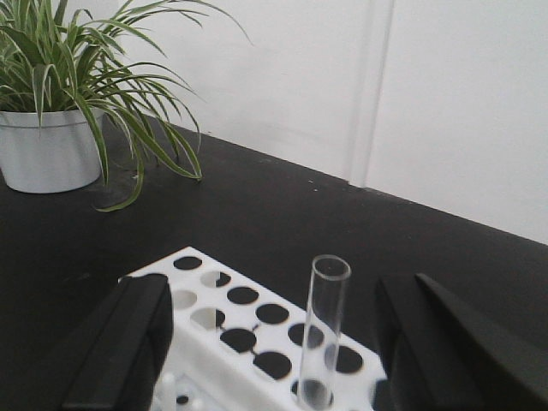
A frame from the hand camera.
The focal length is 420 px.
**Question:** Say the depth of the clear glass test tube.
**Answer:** About 19.7 centimeters

